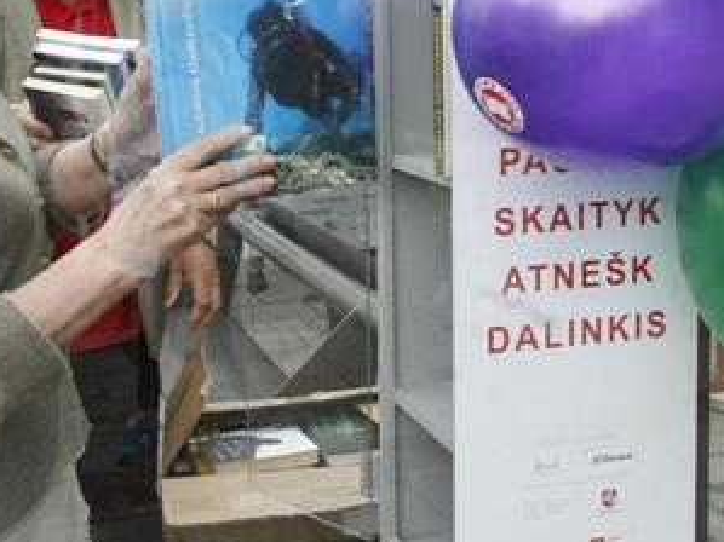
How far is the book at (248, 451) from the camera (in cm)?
180.6
